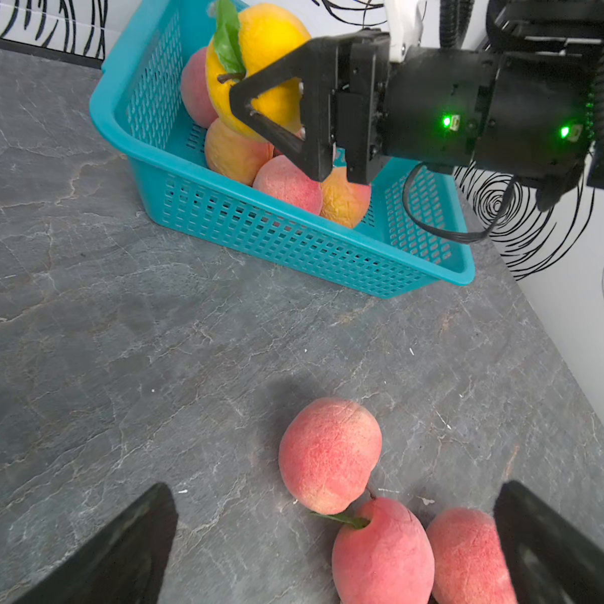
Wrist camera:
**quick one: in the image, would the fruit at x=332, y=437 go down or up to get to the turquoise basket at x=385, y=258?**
Up

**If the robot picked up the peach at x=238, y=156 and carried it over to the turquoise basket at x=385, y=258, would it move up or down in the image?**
Down

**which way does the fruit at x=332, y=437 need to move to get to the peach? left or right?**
Left

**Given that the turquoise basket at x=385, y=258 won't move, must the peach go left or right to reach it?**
Right

